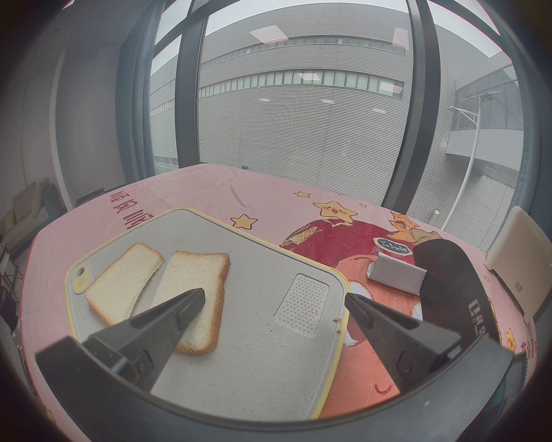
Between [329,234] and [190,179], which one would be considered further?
[190,179]

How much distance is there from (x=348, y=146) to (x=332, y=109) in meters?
0.20

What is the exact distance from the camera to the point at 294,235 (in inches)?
7.47

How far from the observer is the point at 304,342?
0.08 meters

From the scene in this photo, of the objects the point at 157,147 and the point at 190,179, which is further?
the point at 157,147

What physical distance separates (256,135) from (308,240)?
0.87 metres

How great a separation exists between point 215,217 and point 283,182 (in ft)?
0.74

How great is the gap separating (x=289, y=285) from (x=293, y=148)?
79.9cm

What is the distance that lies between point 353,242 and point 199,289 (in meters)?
0.18

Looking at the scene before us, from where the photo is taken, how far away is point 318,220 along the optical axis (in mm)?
227

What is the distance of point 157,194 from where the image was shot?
259mm

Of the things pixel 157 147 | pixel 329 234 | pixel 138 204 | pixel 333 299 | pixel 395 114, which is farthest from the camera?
pixel 157 147

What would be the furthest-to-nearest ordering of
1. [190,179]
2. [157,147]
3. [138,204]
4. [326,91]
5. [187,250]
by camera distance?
[157,147]
[326,91]
[190,179]
[138,204]
[187,250]

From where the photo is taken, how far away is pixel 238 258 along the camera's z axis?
0.14 m

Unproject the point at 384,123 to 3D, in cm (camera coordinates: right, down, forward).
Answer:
(49.6, -44.2, 50.5)

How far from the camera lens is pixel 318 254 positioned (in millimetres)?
162

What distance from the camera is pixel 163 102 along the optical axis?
1.02m

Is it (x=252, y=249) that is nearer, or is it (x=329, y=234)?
(x=252, y=249)

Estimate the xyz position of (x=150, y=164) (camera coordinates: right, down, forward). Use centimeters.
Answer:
(-134.2, -61.2, 126.3)

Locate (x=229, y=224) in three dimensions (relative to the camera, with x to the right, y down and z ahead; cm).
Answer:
(-6.1, 0.4, 19.6)

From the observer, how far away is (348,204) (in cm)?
30.2

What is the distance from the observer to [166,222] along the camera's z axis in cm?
18.0

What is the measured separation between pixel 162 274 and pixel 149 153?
1806mm
